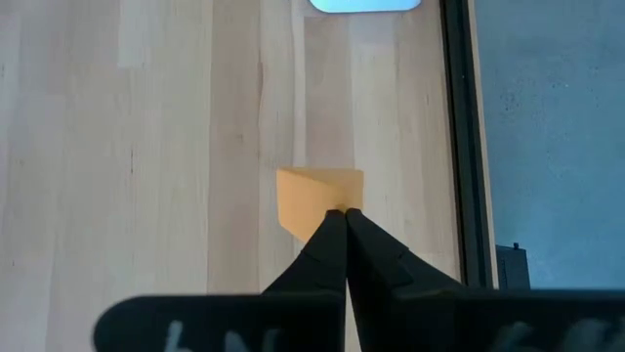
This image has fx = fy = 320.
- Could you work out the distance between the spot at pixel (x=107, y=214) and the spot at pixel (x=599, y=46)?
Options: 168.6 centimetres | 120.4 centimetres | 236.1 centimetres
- 168.6 centimetres
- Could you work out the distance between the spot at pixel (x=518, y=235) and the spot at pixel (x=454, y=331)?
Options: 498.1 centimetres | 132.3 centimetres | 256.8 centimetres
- 132.3 centimetres
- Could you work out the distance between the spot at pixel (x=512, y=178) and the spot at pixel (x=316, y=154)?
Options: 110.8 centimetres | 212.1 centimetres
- 110.8 centimetres
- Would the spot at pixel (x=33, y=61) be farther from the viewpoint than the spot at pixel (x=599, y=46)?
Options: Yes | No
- No
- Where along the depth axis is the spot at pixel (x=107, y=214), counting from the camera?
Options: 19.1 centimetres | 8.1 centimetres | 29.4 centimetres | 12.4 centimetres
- 29.4 centimetres
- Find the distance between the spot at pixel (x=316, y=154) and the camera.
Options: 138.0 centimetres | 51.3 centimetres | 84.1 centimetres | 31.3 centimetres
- 31.3 centimetres
